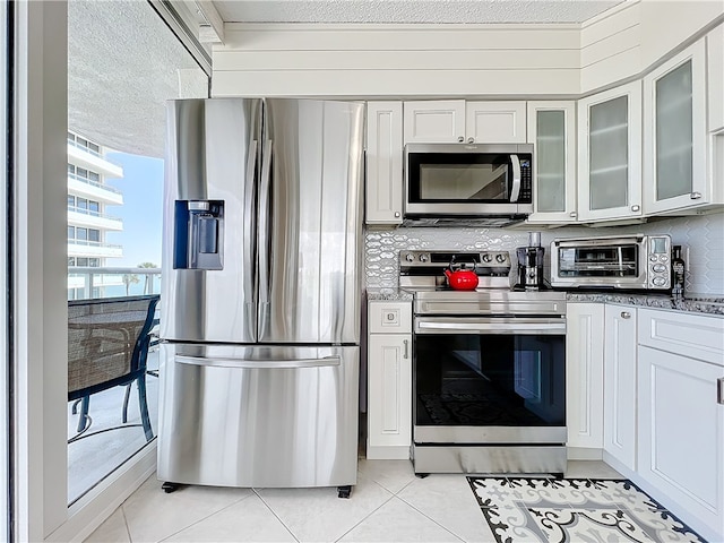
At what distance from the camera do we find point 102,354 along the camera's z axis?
1582mm

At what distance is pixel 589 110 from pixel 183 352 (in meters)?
2.60

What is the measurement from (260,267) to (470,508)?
4.69 ft

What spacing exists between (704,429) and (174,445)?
223cm

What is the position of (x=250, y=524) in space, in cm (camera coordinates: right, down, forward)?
(-47, 106, 147)

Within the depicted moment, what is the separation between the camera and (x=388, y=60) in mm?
2084

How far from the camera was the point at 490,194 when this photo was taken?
203 centimetres

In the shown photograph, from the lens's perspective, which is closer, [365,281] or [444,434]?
[444,434]

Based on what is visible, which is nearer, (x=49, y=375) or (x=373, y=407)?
(x=49, y=375)

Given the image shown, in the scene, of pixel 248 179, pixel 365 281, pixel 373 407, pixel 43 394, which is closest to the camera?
pixel 43 394

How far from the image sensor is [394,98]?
213cm

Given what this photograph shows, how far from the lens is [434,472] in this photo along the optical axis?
1.82 meters

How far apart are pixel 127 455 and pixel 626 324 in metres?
2.54

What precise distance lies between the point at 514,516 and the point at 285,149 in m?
1.91

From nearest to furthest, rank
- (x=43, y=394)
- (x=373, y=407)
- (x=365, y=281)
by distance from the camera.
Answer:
(x=43, y=394), (x=373, y=407), (x=365, y=281)

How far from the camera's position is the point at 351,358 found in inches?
64.2

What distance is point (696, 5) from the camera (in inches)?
60.9

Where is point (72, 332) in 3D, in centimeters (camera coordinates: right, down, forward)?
(-116, 24, 141)

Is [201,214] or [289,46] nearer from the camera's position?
[201,214]

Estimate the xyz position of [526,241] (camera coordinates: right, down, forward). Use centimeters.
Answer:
(113, -21, 241)

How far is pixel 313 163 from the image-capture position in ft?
5.27

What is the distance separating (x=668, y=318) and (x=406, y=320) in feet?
3.76

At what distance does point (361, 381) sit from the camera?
230 centimetres
